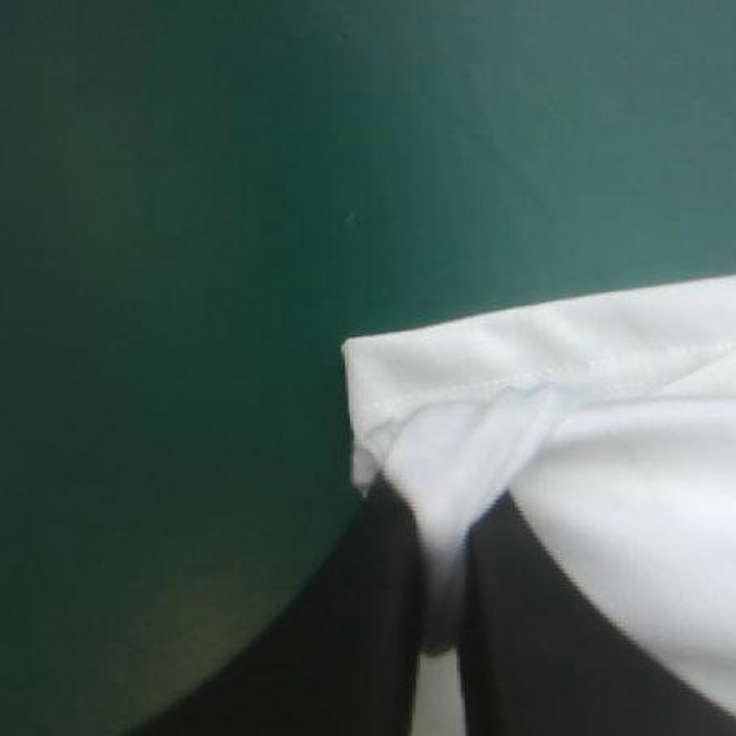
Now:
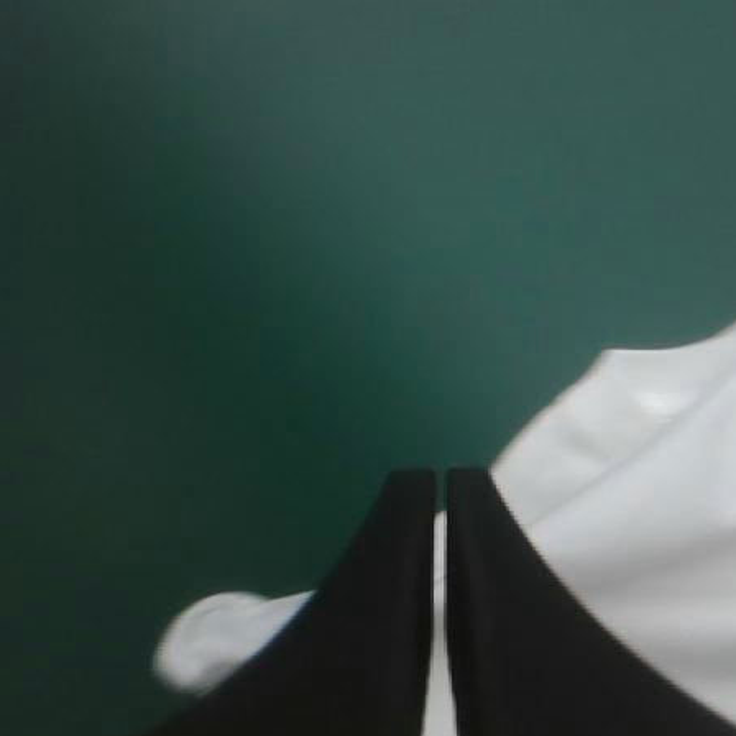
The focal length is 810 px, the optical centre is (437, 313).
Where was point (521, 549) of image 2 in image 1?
on the gripper
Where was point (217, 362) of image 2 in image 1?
out of view
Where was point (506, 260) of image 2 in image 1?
out of view
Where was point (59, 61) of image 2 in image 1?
out of view
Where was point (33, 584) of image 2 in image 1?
[132, 80]
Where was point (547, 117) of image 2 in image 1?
out of view
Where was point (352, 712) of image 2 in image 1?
on the gripper
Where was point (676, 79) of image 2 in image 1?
out of view
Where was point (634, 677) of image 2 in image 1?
on the gripper
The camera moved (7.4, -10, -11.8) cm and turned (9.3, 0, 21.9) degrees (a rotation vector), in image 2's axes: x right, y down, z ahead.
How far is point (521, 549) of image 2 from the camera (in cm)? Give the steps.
Match in image 1: it moves with the camera, so can't triangulate
Depth: about 9.2 cm
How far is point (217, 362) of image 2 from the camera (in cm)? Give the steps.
Match in image 1: out of view, so can't triangulate
Depth: about 32.6 cm
